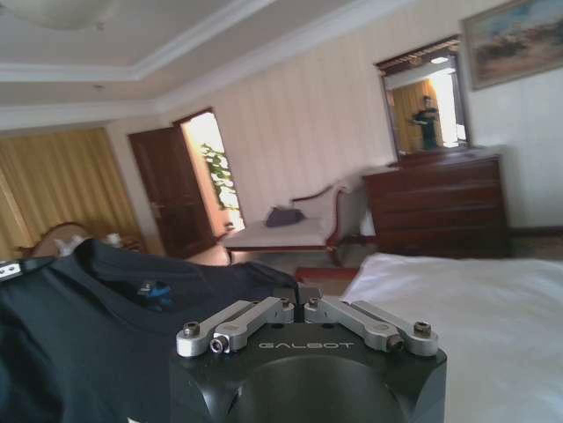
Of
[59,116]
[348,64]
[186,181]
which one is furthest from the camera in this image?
[186,181]

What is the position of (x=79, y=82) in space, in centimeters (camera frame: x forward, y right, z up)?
(342.0, -198.9, 133.0)

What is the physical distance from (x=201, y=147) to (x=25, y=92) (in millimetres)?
2224

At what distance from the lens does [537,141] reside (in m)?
2.82

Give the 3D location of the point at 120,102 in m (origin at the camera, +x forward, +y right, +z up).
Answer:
(4.645, -2.143, 1.525)

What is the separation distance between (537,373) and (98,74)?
161.42 inches

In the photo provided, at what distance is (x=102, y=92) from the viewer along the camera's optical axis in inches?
156.95

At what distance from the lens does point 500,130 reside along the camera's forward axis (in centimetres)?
294.9

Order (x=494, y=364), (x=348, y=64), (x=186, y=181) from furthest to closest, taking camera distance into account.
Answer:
(x=186, y=181), (x=348, y=64), (x=494, y=364)

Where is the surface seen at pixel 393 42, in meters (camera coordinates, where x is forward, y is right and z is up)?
(3.198, 1.085, 1.612)

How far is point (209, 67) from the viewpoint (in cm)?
416.6

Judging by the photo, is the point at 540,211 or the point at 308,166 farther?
the point at 308,166

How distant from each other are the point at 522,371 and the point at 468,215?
2.19m

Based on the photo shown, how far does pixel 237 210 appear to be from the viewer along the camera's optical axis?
503.7 centimetres

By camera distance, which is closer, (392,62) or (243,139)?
(392,62)

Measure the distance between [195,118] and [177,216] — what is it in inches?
57.27

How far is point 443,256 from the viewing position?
3049 mm

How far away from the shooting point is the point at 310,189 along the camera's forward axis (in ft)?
13.78

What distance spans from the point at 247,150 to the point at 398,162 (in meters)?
2.01

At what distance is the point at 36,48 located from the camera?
275.3cm

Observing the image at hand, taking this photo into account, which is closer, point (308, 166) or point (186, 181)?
point (308, 166)

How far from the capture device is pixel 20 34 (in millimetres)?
2479

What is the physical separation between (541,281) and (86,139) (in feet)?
16.82
